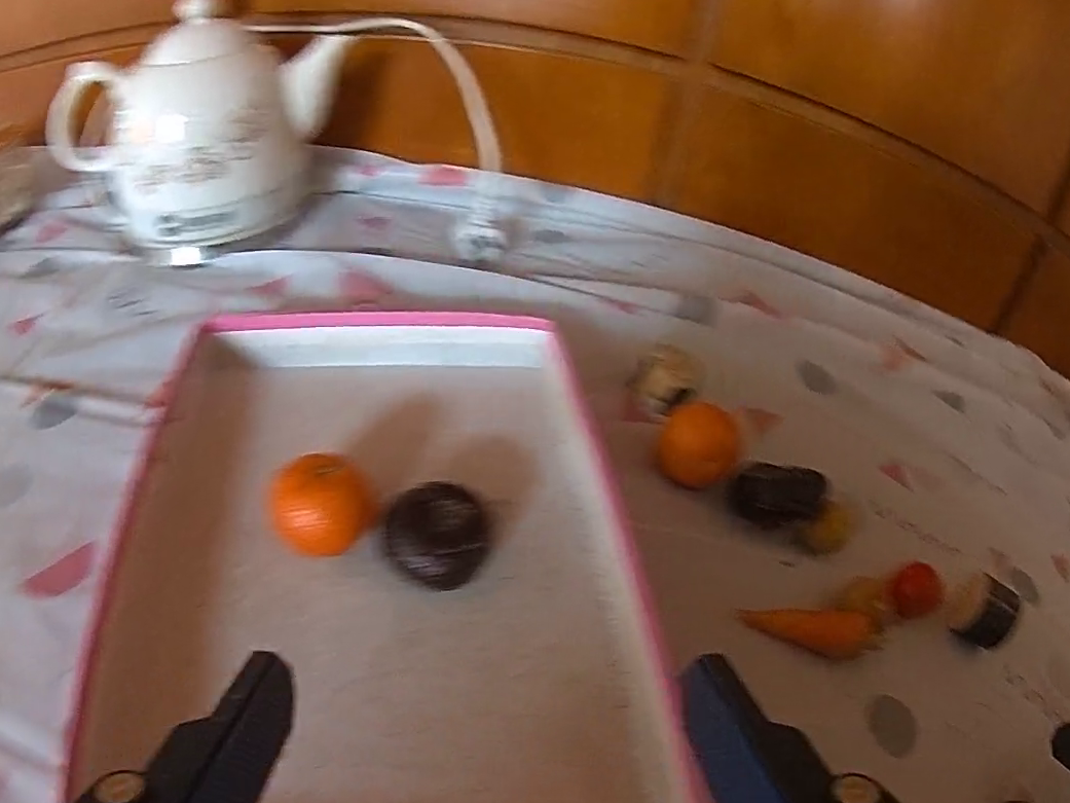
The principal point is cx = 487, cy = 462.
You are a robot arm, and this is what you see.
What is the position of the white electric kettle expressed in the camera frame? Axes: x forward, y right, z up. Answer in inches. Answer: [13.8, -7.4, 8.6]
